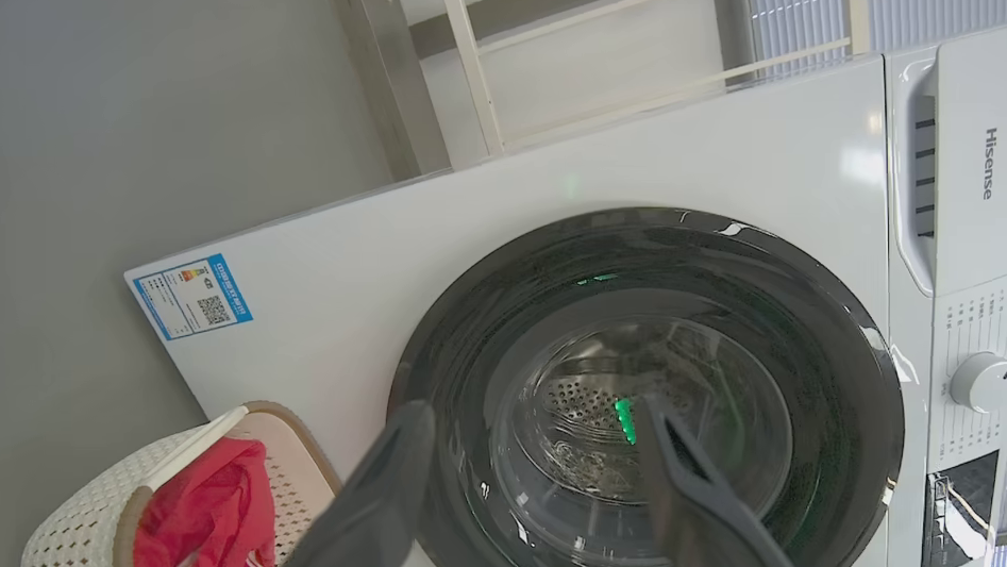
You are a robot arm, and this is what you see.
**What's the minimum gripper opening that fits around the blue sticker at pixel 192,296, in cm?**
Probably around 6.3 centimeters.

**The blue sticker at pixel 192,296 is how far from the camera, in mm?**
Roughly 474 millimeters from the viewpoint.

